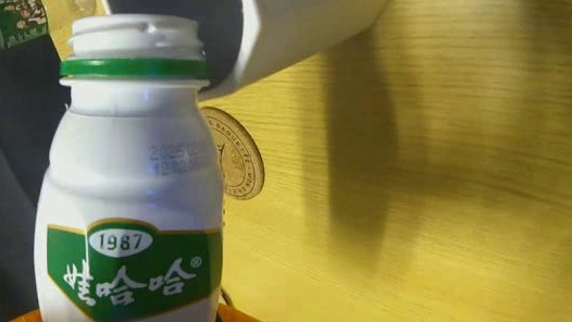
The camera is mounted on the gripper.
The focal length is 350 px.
A straight line from the spot at column 202, row 197 to the coaster at column 236, row 153 would be 0.203 metres long.
From the camera's viewpoint, the farther of the coaster at column 236, row 153 and the spot at column 156, row 140 is the coaster at column 236, row 153.
A straight line from the spot at column 194, row 248 to the spot at column 260, row 116 would be 0.176 metres long.
The z-distance from the camera to the spot at column 70, row 261 is 0.070 metres.
